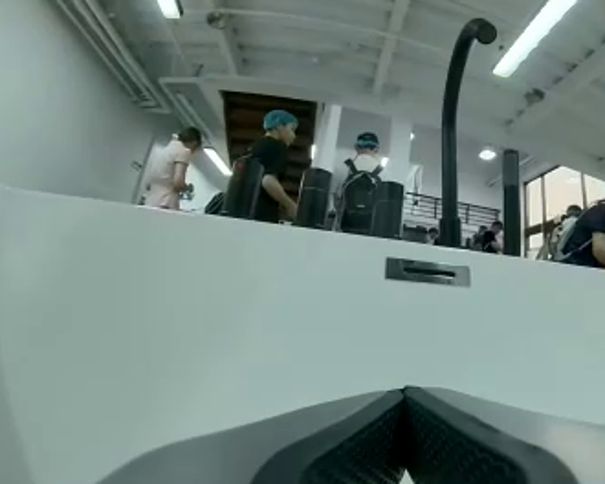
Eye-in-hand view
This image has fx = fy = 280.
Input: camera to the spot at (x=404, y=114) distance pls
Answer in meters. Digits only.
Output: 3.028
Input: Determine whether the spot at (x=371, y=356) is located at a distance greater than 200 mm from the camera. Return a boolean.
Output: True
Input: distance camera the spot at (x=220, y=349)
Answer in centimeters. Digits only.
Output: 31.3
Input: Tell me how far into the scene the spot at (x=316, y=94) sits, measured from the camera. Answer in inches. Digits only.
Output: 125.3
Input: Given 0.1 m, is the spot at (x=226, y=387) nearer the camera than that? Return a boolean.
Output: False
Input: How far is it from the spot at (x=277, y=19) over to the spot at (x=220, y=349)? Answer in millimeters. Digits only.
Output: 3181
